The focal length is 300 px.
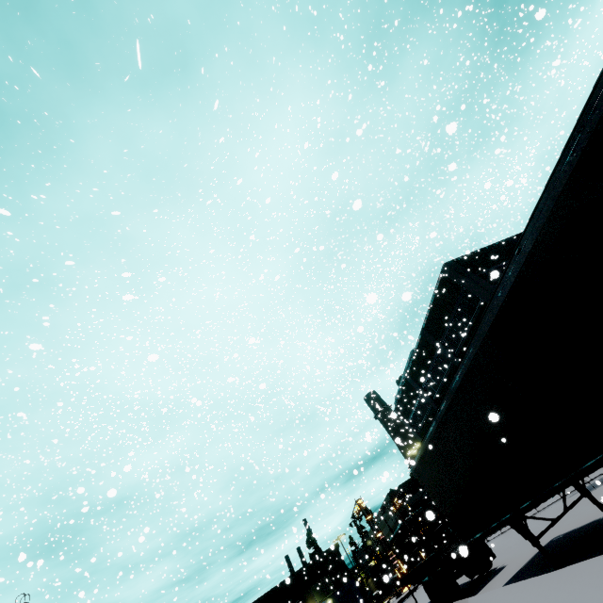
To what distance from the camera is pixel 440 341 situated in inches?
1153

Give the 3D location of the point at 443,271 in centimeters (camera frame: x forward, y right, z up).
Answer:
(2650, 1246, 261)

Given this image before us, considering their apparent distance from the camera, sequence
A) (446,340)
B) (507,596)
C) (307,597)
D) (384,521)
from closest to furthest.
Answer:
1. (507,596)
2. (446,340)
3. (307,597)
4. (384,521)

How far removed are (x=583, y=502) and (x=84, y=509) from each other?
16.3 metres

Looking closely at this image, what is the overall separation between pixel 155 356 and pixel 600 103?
6251 mm

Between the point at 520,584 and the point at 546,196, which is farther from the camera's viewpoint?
the point at 520,584

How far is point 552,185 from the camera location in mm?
4414

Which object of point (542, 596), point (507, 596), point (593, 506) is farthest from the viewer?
point (593, 506)

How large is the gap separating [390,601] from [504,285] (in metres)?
56.2

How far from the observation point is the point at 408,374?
36562 mm

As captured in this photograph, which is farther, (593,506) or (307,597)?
(307,597)

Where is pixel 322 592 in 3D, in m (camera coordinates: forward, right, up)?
(53.91, 3.79, -51.97)

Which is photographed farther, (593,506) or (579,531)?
(593,506)

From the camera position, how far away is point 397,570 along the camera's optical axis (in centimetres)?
3244

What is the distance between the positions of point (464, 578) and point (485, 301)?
17.8 meters

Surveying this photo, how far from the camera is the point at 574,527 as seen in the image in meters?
9.63

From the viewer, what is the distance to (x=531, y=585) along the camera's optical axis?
558 centimetres

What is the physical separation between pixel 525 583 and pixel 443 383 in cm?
2797

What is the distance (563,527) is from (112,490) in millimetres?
14352

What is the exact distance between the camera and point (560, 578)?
194 inches

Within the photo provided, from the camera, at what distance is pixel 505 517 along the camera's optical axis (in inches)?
312

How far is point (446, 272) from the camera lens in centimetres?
2625

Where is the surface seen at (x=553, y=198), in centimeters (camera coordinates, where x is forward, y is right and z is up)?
(442, 369, 151)
